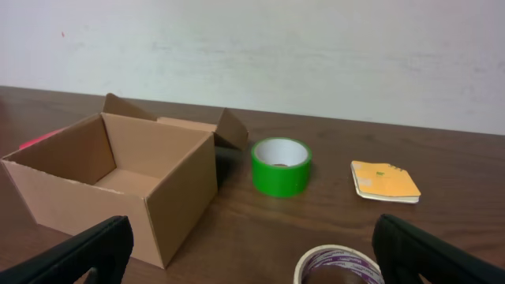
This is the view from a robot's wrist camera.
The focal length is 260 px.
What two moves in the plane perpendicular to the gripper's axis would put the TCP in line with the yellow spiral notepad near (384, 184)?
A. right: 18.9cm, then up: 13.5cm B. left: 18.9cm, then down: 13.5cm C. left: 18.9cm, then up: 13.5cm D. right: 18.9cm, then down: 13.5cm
D
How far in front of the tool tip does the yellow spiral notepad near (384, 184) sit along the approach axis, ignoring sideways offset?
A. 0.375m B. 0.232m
B
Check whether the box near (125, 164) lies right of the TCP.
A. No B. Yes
A
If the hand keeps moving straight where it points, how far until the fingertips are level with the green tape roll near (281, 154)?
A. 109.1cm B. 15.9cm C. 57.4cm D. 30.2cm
D
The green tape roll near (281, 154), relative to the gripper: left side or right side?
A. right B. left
A
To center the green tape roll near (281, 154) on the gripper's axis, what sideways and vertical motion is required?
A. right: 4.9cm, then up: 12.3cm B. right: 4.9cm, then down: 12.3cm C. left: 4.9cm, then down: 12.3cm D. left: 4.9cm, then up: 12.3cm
B
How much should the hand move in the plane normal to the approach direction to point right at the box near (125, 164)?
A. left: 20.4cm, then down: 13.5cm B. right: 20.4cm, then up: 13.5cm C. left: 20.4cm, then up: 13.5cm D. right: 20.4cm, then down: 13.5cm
A
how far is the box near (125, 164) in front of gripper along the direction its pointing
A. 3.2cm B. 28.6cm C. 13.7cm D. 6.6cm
B
